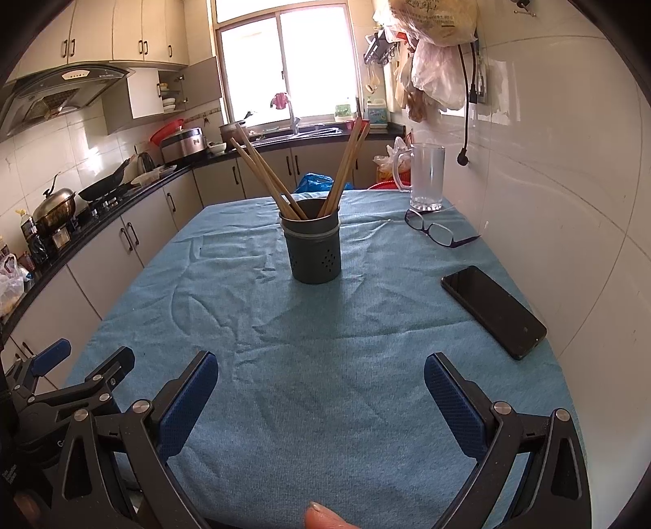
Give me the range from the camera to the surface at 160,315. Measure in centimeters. 33.1 centimeters
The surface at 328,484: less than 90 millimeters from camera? no
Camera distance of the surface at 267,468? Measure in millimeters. 164 millimeters
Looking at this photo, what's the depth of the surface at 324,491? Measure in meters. 0.146 meters
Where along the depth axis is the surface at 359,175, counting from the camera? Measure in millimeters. 1463 millimeters
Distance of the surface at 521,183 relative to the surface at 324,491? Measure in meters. 0.630 meters
